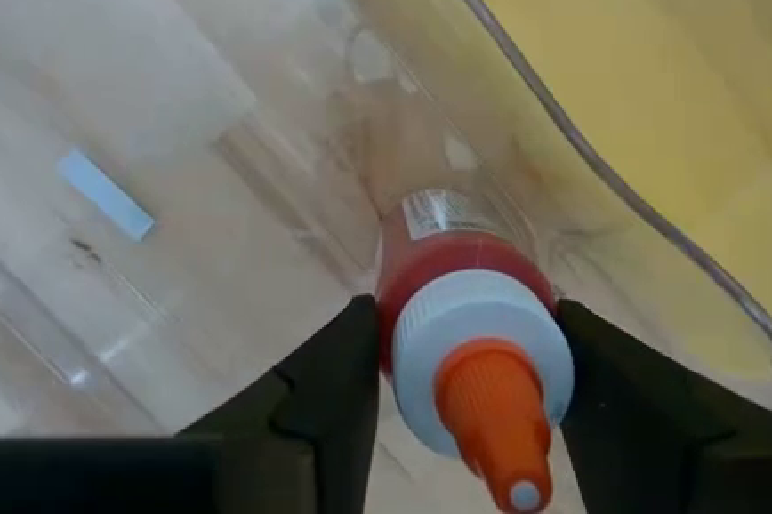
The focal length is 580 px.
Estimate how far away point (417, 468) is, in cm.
19.7
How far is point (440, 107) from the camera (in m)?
0.178
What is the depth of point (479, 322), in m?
0.083
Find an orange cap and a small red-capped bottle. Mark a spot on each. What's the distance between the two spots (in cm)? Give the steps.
Orange cap: pixel (488, 383), depth ≈ 7.5 cm
Small red-capped bottle: pixel (475, 349), depth ≈ 8.0 cm
Offset across the image ≈ 0.3 cm
Depth offset = 8.0 − 7.5 = 0.5 cm
Distance = √(offset across the image² + depth offset²) = √(0.3² + 0.5²) = 0.6 cm
